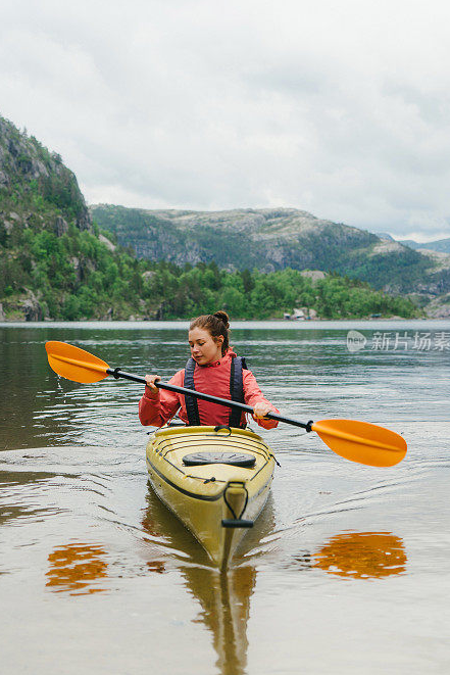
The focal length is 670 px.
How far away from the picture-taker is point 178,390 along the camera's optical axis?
8.51 meters

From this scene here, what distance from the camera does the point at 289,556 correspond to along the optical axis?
6678mm

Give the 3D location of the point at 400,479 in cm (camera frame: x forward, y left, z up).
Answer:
(1024, -272, -220)

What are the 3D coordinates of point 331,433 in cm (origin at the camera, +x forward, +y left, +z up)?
(886, -142, -128)

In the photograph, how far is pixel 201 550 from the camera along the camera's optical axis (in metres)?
6.72

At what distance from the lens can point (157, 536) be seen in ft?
23.8

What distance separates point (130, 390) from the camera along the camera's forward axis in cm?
2287

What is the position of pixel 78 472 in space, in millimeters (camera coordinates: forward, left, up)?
(10535, 2320, -2129)

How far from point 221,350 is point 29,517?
10.4 ft

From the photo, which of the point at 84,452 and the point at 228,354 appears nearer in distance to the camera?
the point at 228,354

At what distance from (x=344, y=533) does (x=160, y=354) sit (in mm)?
30753

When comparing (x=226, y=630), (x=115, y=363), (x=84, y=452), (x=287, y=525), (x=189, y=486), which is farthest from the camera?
(x=115, y=363)

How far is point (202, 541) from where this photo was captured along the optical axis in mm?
6361

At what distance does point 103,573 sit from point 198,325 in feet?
11.1

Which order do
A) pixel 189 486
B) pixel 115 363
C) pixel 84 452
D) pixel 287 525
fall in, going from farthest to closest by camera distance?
1. pixel 115 363
2. pixel 84 452
3. pixel 287 525
4. pixel 189 486

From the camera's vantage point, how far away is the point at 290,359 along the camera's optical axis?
36.3 m

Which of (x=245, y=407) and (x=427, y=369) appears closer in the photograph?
(x=245, y=407)

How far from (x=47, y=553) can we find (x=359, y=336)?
2922 inches

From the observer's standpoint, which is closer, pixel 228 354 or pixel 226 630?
pixel 226 630

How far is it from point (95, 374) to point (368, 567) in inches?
243

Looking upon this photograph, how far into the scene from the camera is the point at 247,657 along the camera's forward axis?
447 centimetres

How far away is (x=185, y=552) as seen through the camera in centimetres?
668

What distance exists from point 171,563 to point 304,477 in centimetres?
450
